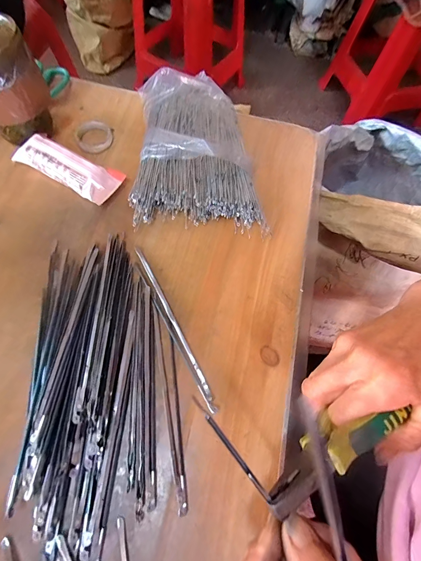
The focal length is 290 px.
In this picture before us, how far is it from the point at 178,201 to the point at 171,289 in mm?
106

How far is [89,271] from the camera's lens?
1.002 ft

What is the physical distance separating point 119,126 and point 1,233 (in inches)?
8.28

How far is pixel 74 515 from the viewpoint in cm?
21.7

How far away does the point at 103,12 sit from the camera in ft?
4.063

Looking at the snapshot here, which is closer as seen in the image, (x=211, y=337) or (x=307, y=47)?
(x=211, y=337)

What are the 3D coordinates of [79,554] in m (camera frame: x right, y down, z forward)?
(-0.096, 0.200, 0.208)

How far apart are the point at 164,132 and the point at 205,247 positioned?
0.490 feet

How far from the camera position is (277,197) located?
14.67 inches

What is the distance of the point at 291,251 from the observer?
338mm

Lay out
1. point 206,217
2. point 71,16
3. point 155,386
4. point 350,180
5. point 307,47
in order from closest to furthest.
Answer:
point 155,386 < point 206,217 < point 350,180 < point 71,16 < point 307,47

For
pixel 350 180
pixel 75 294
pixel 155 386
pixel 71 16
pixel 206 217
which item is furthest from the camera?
pixel 71 16

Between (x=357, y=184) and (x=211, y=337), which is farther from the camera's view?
(x=357, y=184)

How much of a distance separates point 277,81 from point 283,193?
4.781 ft

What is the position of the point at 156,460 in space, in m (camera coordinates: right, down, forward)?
(-0.045, 0.152, 0.241)

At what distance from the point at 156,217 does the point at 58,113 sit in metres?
0.223

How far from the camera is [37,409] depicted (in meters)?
0.233

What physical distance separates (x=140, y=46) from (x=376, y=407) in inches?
60.20

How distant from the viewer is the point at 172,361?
0.905 ft

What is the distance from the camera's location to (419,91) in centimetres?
125.4

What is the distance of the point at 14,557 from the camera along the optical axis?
21.0 centimetres

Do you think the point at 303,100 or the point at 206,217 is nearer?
the point at 206,217

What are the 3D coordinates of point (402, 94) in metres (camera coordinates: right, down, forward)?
(0.824, -0.794, 1.248)
